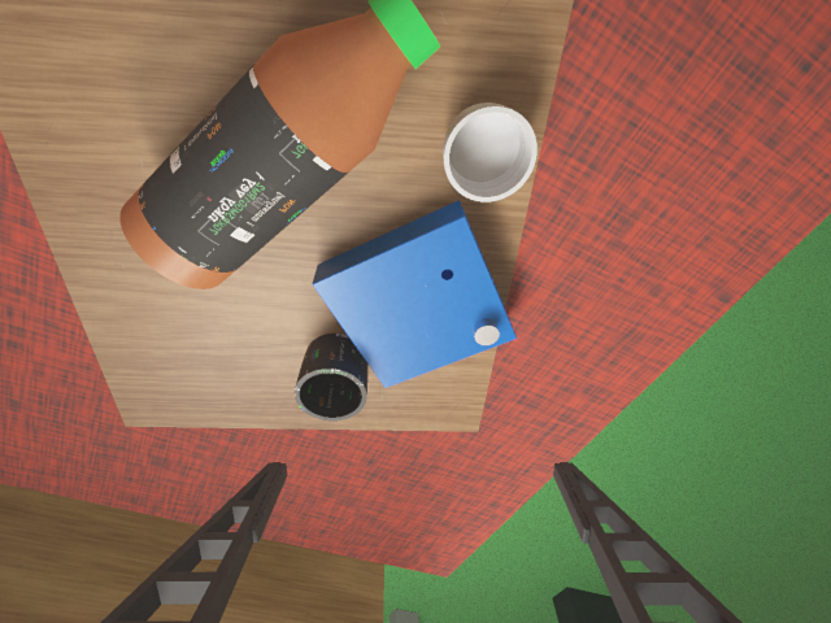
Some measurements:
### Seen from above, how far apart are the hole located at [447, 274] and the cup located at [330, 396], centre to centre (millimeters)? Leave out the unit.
106

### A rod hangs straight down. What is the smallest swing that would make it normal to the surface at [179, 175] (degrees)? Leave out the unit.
42

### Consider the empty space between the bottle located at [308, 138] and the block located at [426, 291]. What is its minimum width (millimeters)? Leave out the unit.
34

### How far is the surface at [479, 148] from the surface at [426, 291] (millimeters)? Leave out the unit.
82

